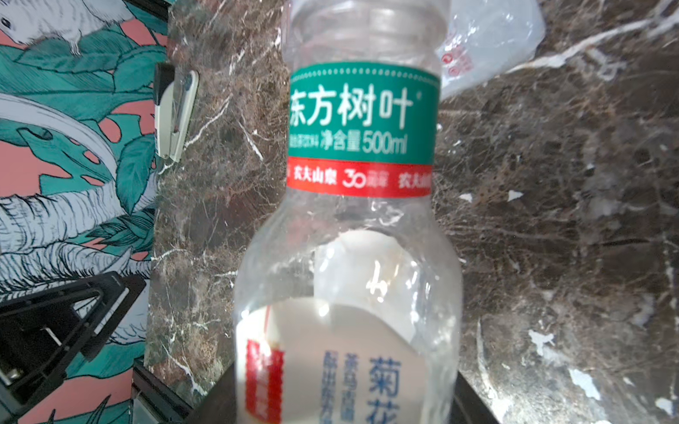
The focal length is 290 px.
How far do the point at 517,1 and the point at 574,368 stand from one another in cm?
17.8

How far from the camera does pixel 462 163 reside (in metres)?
0.204

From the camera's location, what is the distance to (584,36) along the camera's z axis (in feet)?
0.539

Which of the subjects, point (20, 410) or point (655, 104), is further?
point (20, 410)

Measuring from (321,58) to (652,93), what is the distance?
0.180 metres

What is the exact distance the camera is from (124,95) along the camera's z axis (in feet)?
2.000

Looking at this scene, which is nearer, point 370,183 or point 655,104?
point 370,183

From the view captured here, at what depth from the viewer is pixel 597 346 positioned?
15.2 cm

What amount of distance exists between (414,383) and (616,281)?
0.151 meters

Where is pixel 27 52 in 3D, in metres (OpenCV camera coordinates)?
(-0.548, -0.265, 0.504)

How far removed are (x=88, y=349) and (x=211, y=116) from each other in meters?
0.325

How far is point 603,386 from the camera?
0.150 m

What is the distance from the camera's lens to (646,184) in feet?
0.475

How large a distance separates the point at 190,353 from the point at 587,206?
0.505 m

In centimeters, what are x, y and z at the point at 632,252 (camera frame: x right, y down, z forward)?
(14.7, 1.9, 14.7)

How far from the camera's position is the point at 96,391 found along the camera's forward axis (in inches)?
21.89

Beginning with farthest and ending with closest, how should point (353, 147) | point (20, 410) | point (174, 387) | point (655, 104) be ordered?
1. point (174, 387)
2. point (20, 410)
3. point (655, 104)
4. point (353, 147)

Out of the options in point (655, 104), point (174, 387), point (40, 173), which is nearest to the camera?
point (655, 104)

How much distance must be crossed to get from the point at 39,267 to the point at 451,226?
2.211 feet

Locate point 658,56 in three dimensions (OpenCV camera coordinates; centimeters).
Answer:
(16.0, -7.3, 14.5)

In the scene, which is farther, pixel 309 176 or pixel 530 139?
pixel 530 139

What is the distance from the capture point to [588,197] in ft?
0.520

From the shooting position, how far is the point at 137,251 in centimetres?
61.5
